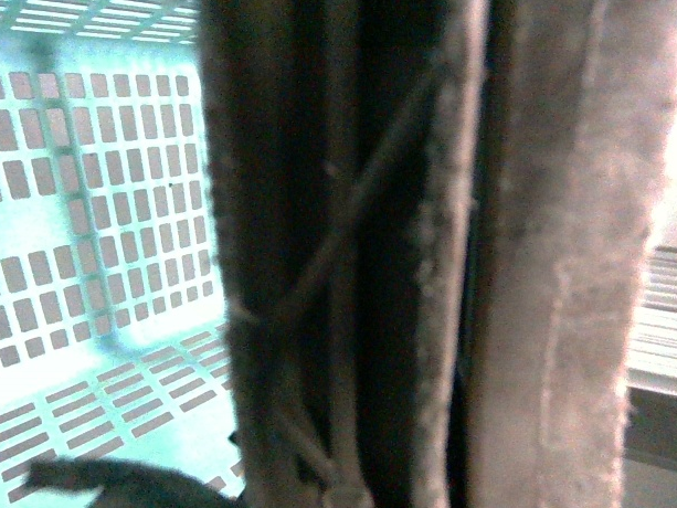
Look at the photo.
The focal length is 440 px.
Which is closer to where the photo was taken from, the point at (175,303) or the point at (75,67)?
Pretty sure it's the point at (75,67).
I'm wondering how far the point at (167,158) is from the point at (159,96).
I get 3.9 cm.
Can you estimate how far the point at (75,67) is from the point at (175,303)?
Around 16.2 cm, point to point.
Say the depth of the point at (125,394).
Depth: 28.1 cm.
